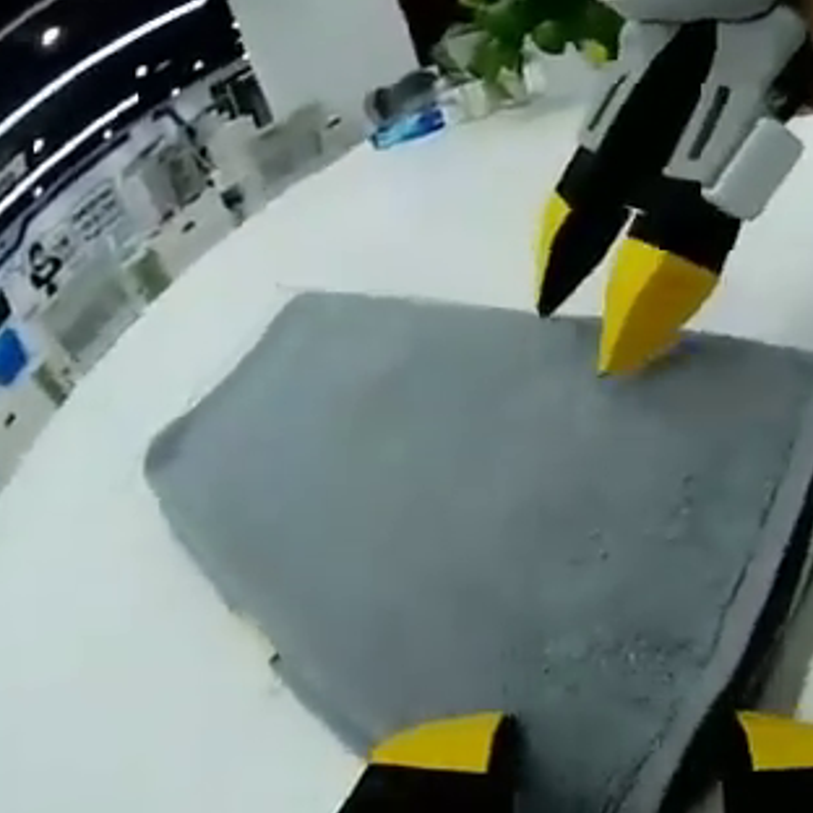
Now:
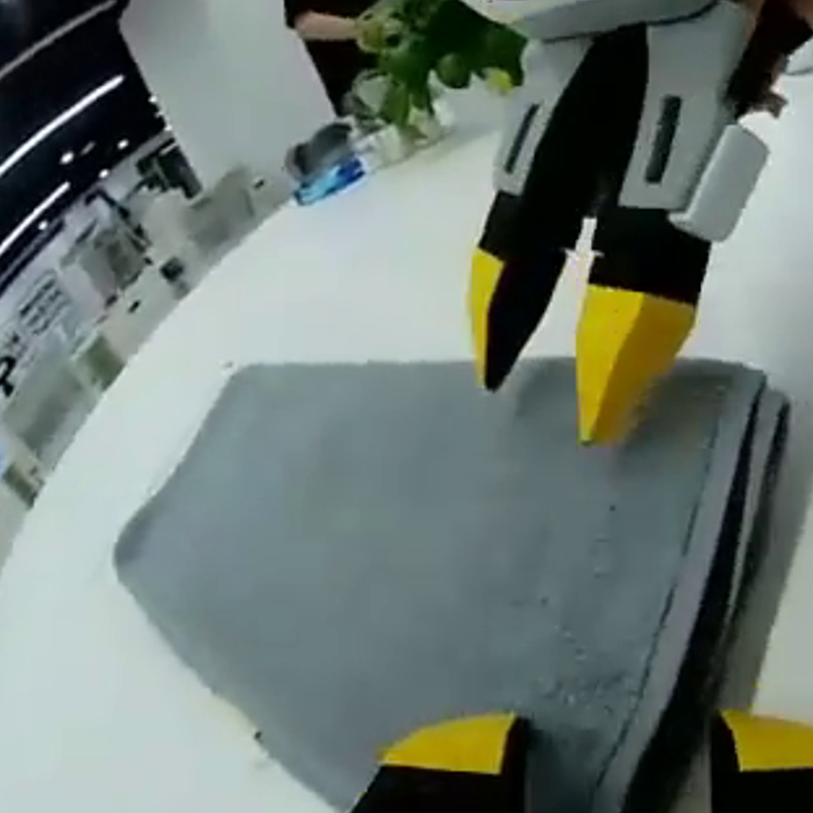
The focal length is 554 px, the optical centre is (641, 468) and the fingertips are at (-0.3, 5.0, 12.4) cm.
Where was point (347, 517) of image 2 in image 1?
[392, 452]
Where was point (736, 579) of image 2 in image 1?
[808, 562]
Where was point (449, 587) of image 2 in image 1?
[493, 536]
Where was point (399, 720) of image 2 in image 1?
[426, 666]
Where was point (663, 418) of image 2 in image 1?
[742, 393]
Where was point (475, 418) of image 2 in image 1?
[534, 369]
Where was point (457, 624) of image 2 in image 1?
[499, 573]
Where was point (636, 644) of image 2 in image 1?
[704, 612]
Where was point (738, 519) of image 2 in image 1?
out of view
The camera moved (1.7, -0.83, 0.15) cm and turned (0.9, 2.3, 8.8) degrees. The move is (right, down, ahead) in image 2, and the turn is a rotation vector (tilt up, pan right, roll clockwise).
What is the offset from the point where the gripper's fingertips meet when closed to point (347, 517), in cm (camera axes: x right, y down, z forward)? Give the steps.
Same point in image 1: (392, 452)
Lens distortion: too large to triangulate
Estimated depth ≈ 20.5 cm
Right of the camera ≈ -12.1 cm
Down from the camera ≈ 2.0 cm
Offset = (right, down, depth) - fingertips = (-12.1, 2.0, 20.5) - (-0.3, 5.0, 12.4) = (-11.8, -3.0, 8.1) cm
Between the fingers? no
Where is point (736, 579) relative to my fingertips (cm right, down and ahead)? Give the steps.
Same point in image 1: (808, 562)
Lens distortion: too large to triangulate
Estimated depth ≈ 15.0 cm
Right of the camera = (x - centre x) * depth / focal length = (736 - 641) * 15.0 / 554 = 2.6 cm
Down from the camera = (y - centre y) * depth / focal length = (579 - 468) * 15.0 / 554 = 3.0 cm
Offset = (right, down, depth) - fingertips = (2.6, 3.0, 15.0) - (-0.3, 5.0, 12.4) = (2.9, -2.0, 2.6) cm
Between the fingers? no
